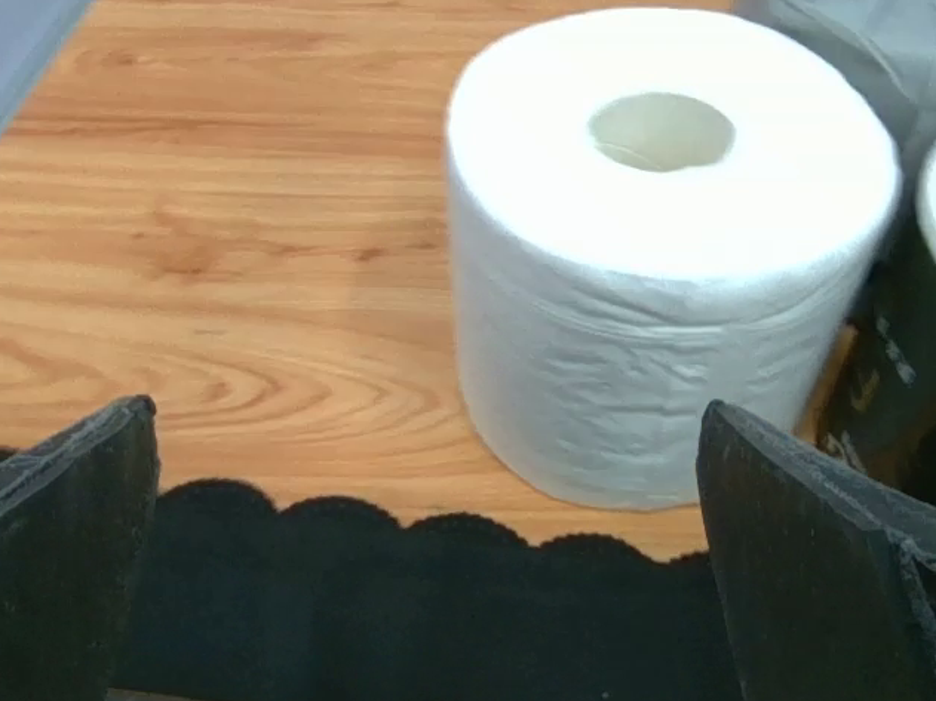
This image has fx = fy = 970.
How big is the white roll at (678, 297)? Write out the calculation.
Real span ≈ 14.1 cm
Edge pixels: (666, 9), (687, 502)
Span in the image = √((687 − 666)² + (502 − 9)²) = 493 px
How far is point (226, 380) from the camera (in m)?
0.326
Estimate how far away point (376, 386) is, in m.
0.321
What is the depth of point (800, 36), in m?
0.266
